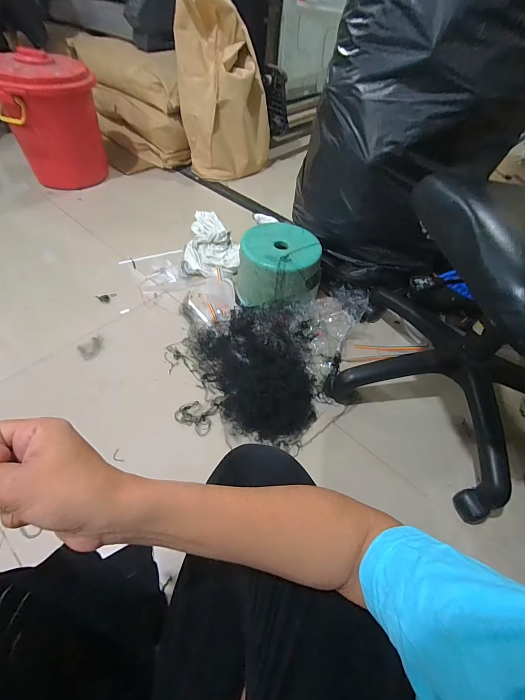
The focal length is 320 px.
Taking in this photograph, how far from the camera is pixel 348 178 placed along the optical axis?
2.820 ft

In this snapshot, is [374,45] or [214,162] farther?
[214,162]

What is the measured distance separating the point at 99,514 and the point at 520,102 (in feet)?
3.677

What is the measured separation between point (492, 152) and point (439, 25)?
329 millimetres

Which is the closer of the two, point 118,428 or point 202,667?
point 202,667

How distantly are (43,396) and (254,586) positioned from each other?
617 millimetres

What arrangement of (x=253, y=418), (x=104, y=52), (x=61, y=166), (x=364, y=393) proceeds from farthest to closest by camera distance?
(x=104, y=52)
(x=61, y=166)
(x=364, y=393)
(x=253, y=418)

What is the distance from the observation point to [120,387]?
78.2 cm

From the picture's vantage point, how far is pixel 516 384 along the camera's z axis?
0.819m

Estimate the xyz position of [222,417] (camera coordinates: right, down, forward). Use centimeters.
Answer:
(-9.1, 15.5, 74.5)

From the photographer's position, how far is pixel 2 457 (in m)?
0.242

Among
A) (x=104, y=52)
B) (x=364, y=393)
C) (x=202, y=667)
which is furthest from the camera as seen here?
(x=104, y=52)

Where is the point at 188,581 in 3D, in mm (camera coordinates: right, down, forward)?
(-94, 294, 412)

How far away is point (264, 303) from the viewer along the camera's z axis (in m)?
0.902

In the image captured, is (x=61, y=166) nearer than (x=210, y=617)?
No

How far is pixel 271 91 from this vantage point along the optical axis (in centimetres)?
142.5

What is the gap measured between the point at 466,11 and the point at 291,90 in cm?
121.4

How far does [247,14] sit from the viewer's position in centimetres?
132.3

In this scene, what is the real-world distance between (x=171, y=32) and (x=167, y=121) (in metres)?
0.318

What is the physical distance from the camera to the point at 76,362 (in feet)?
2.637

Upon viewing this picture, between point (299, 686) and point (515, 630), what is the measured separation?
0.828ft

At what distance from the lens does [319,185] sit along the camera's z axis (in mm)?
930

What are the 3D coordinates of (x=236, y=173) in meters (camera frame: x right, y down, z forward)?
(-0.118, -0.816, 1.498)
